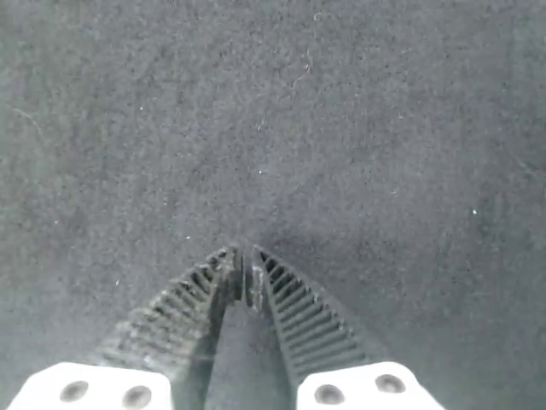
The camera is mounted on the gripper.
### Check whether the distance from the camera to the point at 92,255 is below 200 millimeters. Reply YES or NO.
YES.

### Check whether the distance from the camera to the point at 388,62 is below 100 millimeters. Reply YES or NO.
NO.

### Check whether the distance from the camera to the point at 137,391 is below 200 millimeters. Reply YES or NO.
YES.

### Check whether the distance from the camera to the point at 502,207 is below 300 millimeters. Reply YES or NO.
YES.

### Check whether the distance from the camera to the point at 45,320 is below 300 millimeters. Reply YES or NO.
YES.

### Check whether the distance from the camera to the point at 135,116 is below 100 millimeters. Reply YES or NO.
NO.

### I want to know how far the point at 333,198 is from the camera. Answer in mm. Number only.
137

